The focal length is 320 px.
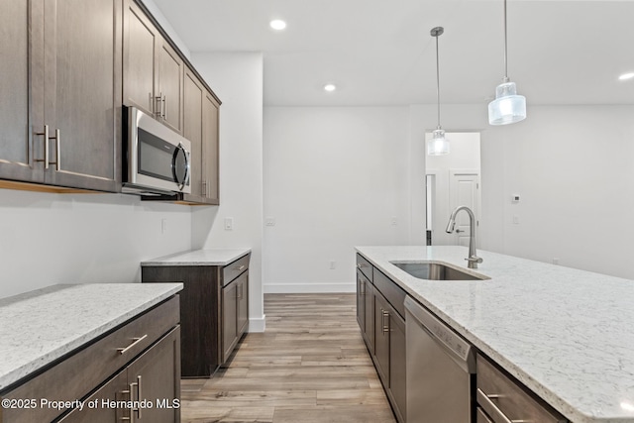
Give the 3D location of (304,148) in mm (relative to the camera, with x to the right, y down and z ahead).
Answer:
(-189, -968, 4934)

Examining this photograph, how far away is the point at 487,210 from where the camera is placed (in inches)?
192

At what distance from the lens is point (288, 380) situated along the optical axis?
90.3 inches

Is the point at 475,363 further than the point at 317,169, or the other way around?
the point at 317,169

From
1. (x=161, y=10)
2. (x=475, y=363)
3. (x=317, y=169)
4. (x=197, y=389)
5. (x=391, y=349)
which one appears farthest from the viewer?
(x=317, y=169)

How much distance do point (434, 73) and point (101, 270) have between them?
3.83m

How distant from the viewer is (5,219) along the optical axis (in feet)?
4.19

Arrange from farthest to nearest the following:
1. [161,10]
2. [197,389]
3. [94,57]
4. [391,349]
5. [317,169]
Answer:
[317,169], [161,10], [197,389], [391,349], [94,57]

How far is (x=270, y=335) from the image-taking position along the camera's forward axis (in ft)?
10.3

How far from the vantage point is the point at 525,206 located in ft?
16.2

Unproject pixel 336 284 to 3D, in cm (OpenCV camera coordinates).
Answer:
(29, 111, 490)

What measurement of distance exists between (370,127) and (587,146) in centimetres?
336

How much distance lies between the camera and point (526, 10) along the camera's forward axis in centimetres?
264

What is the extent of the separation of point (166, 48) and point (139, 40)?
0.39 metres

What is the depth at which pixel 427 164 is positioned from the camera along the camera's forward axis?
511cm

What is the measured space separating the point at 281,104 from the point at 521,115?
3438mm

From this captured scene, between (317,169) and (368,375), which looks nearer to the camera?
(368,375)

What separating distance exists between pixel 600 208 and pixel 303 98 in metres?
4.80

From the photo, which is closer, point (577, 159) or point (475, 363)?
point (475, 363)

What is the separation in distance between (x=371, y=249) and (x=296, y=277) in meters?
2.24

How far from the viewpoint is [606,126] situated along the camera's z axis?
16.3 feet

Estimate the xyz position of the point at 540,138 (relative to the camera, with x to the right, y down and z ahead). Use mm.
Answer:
(3425, -1124, 4953)

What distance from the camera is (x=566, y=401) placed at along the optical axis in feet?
1.82
